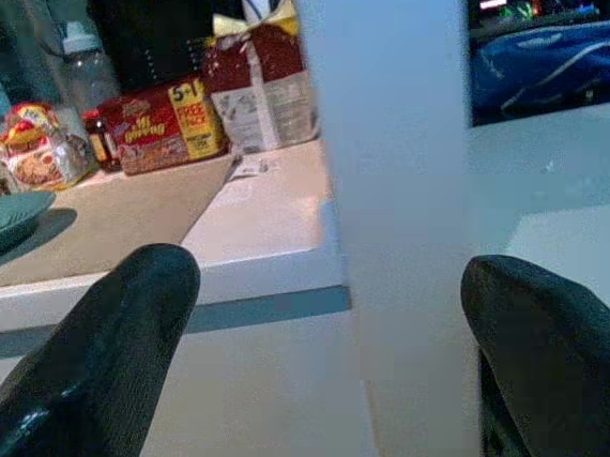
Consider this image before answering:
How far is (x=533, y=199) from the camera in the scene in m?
0.503

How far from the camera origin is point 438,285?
0.323m

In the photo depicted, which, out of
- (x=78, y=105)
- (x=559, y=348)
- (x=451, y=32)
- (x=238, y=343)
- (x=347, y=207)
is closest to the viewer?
(x=559, y=348)

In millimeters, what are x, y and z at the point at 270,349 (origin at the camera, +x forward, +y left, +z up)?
(365, 29, -101)

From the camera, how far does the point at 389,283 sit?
0.325 meters

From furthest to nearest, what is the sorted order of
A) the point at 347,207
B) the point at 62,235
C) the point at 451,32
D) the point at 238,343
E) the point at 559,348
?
the point at 62,235 > the point at 238,343 > the point at 347,207 > the point at 451,32 > the point at 559,348

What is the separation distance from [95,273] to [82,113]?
0.475 metres

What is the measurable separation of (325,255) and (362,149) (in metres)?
0.079

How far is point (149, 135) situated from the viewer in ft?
2.137

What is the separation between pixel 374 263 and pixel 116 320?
0.867ft

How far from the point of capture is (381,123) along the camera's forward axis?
27.0 cm

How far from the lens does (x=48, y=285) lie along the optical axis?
349 mm

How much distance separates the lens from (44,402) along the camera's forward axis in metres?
0.054

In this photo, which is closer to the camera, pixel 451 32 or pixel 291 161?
pixel 451 32

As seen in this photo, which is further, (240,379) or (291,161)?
(291,161)

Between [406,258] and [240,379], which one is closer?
[406,258]

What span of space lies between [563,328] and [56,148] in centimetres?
76.9

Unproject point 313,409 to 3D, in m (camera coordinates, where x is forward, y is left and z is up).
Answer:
(0.396, -0.007, -0.164)

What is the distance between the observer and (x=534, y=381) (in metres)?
0.077

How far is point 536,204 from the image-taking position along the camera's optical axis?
0.489 meters

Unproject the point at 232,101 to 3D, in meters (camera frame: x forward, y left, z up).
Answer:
(0.602, 0.101, 0.177)

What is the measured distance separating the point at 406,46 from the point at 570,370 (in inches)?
8.76
